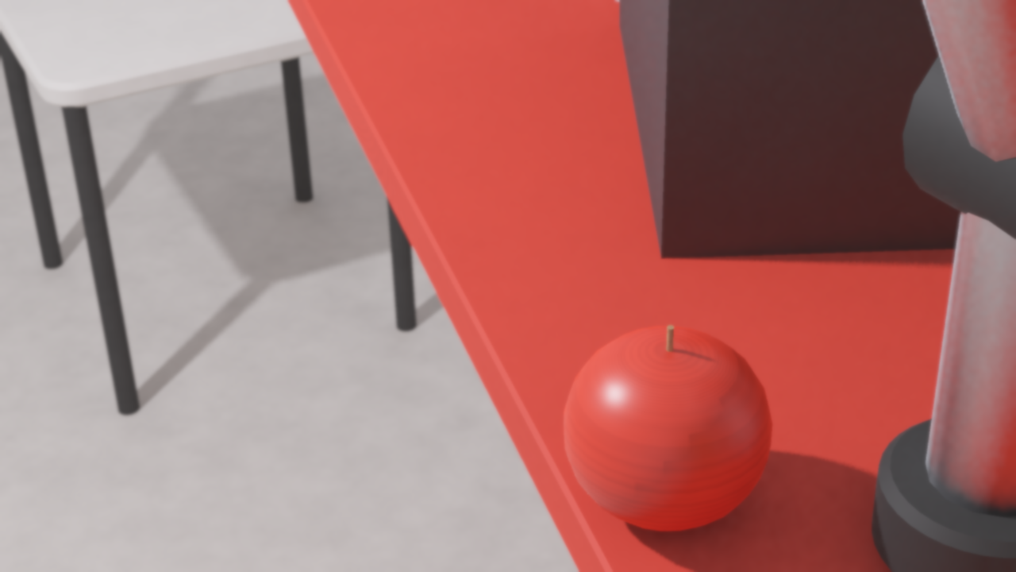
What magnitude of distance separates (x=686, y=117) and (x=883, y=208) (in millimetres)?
107

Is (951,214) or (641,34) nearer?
(951,214)

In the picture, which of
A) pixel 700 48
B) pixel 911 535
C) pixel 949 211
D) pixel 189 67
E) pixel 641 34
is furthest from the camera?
pixel 189 67

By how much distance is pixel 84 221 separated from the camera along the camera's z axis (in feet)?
6.576

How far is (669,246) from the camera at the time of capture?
0.817m

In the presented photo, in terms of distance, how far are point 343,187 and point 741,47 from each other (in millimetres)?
1890

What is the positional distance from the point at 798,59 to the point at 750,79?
23 millimetres

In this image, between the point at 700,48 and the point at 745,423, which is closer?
the point at 745,423

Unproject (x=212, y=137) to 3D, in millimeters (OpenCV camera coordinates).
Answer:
(-471, -237, 2759)

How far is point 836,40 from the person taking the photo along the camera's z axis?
760mm

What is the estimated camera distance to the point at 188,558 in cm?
193.7

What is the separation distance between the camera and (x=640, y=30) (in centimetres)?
89.3

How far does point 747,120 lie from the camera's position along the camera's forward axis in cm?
78.1

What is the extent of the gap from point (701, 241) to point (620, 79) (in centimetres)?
18.9

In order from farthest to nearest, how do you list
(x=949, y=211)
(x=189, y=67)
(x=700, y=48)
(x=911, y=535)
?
(x=189, y=67) → (x=949, y=211) → (x=700, y=48) → (x=911, y=535)

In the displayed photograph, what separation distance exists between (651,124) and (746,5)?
11.2 cm

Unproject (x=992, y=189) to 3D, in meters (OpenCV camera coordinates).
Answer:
(0.151, -0.030, 0.539)

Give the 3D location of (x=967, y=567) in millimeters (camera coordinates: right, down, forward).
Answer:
(161, 99, 606)

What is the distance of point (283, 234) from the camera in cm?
250.7

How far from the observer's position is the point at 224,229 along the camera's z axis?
2524mm

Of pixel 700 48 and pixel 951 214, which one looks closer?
pixel 700 48

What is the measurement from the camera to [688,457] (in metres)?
0.617

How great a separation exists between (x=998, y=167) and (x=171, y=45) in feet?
5.114
